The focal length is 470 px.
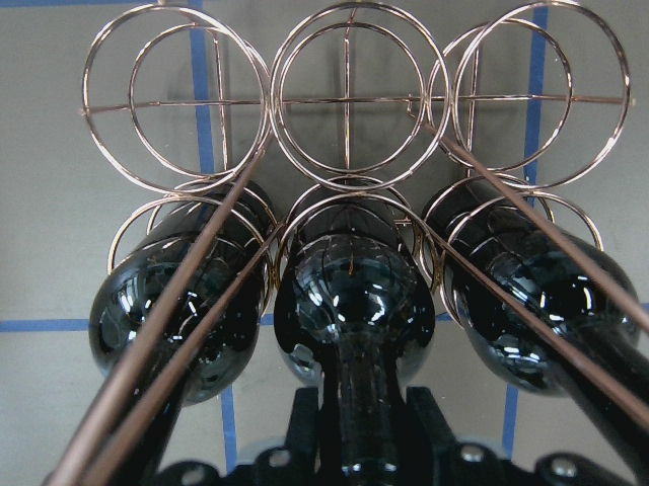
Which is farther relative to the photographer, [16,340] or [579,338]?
[16,340]

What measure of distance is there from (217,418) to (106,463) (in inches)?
11.85

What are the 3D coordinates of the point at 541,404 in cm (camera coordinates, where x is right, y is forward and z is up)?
(18.1, 39.8, -13.7)

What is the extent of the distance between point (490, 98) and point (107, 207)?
290mm

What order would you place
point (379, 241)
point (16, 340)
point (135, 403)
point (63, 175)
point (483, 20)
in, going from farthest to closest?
point (16, 340) > point (63, 175) > point (483, 20) > point (379, 241) > point (135, 403)

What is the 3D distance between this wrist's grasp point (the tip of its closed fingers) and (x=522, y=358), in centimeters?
7.2

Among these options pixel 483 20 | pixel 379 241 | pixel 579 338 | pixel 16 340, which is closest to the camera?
pixel 579 338

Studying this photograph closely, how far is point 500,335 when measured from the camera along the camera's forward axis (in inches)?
7.62

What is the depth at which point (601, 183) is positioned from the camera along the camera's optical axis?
1.155 feet

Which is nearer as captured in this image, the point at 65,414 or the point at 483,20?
the point at 483,20

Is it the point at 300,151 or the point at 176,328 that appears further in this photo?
the point at 300,151

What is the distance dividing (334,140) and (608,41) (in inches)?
8.00

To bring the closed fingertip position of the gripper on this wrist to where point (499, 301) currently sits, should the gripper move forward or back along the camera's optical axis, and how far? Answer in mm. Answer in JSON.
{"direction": "forward", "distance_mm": 33}

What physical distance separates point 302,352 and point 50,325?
0.286 m

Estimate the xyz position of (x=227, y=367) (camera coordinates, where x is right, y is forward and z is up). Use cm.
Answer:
(-4.0, 19.1, -5.0)

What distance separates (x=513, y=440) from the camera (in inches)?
16.03

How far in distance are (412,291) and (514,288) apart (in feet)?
0.137

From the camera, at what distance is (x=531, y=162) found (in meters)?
0.346

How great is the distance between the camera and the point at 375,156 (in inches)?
13.52

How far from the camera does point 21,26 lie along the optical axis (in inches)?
12.62

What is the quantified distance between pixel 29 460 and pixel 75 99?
1.018 feet

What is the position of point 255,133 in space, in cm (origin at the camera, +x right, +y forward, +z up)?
(-5.1, 33.9, 7.9)

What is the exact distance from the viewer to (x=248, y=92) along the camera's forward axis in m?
0.332

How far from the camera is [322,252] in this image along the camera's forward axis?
200mm

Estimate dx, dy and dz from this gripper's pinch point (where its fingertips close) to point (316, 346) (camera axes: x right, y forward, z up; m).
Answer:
(-0.015, 0.015, 0.019)

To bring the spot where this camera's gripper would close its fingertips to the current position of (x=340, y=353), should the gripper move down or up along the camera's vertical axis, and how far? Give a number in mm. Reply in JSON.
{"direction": "up", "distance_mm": 20}

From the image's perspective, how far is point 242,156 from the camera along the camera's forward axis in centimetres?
34.2
